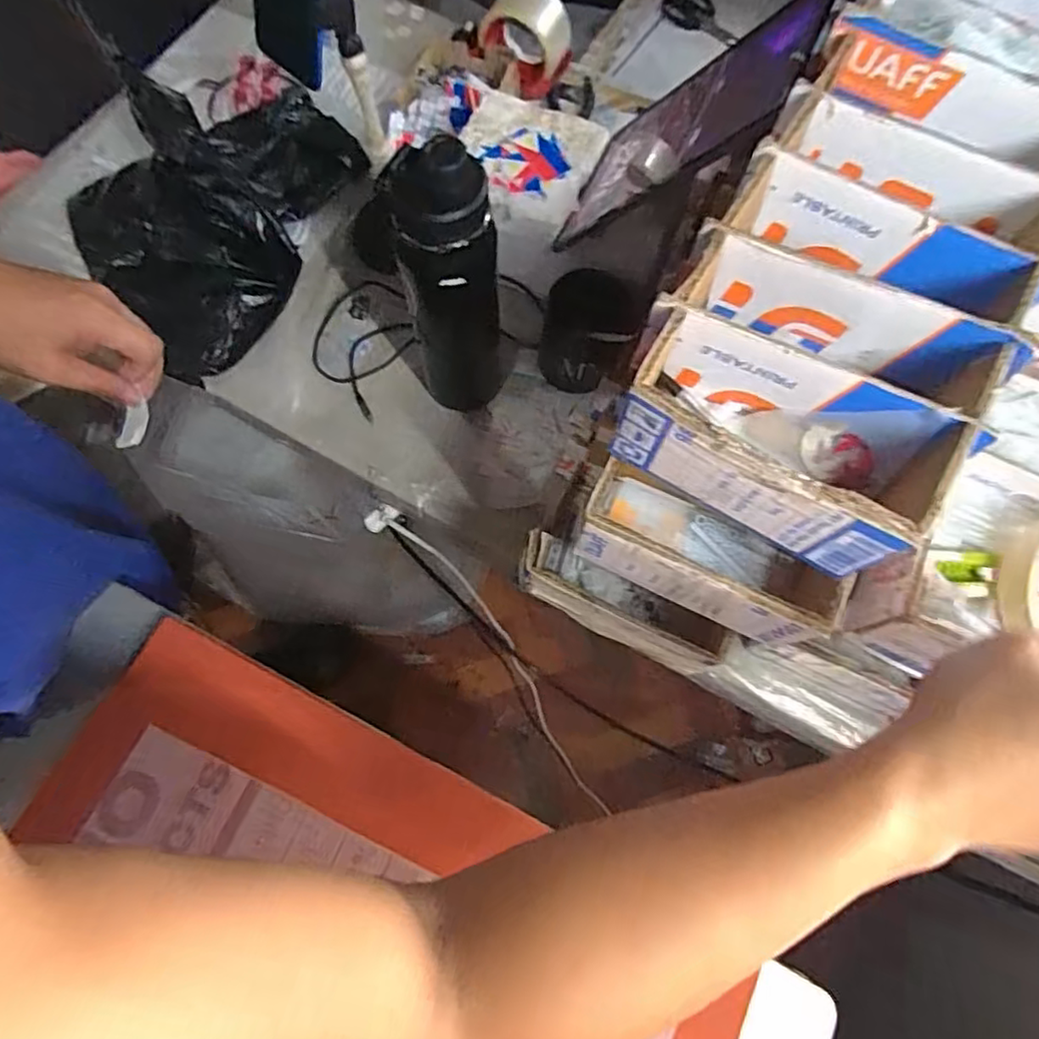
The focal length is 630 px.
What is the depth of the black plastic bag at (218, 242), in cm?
64.1
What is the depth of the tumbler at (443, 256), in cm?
52.6
